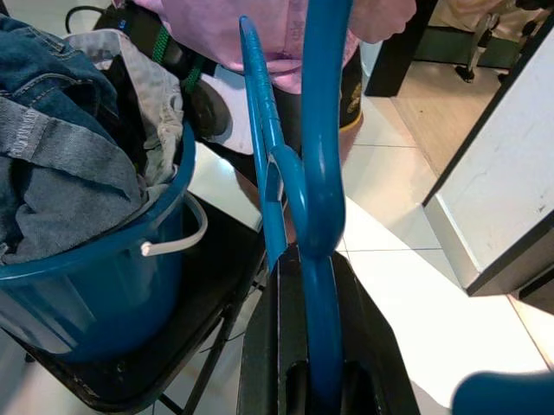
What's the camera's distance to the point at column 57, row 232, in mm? 252 millimetres.
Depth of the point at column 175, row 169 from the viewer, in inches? 15 inches.
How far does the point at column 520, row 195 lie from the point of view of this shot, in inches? 37 inches.
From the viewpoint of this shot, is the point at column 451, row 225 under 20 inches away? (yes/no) No.
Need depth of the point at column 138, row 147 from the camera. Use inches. 17 inches.
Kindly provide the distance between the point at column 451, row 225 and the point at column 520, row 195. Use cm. 31 centimetres.
